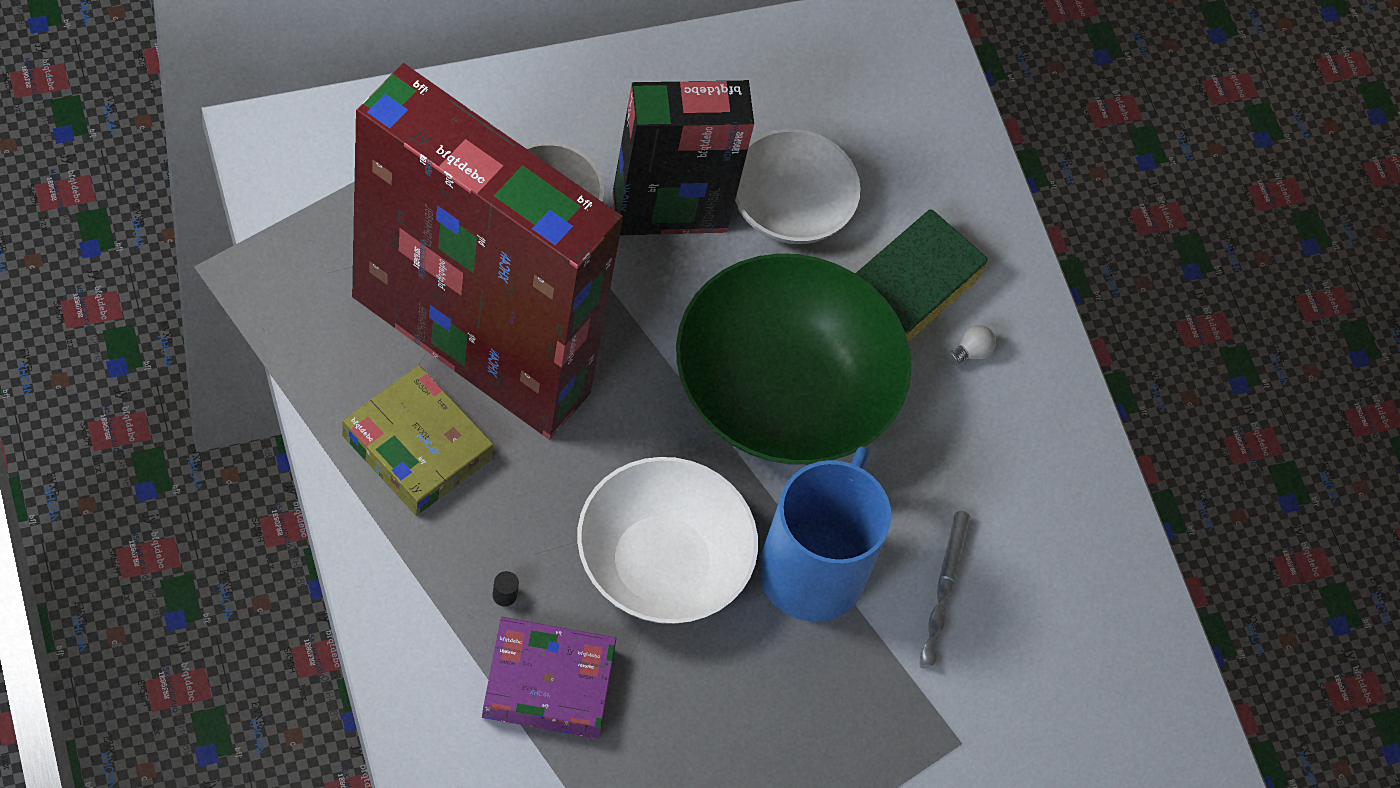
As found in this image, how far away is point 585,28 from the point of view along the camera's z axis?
2543 mm

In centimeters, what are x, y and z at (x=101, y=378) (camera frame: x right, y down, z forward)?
(-65.3, -1.7, 309.1)

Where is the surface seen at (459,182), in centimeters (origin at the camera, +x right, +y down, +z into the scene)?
(-16.3, -14.3, 191.9)

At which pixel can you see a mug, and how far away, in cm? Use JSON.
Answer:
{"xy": [828, 528], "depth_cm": 212.3}

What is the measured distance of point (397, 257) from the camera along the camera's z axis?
2.07 m

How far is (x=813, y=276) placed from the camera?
7.154ft

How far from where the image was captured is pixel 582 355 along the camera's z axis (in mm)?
2060

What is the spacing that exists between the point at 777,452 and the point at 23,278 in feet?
4.26

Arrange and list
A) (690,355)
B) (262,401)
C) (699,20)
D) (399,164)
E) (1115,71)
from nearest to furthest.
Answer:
(399,164), (690,355), (699,20), (262,401), (1115,71)

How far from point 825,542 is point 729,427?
11.4cm

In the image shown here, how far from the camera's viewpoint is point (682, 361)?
2.12m

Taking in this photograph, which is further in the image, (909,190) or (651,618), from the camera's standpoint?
(909,190)

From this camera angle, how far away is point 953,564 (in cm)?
211.4

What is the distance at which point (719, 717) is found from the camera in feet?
6.72

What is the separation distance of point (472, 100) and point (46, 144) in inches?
43.54

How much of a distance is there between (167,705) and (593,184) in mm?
1038

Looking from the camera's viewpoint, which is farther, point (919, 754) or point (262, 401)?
point (262, 401)

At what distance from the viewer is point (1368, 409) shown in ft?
10.71
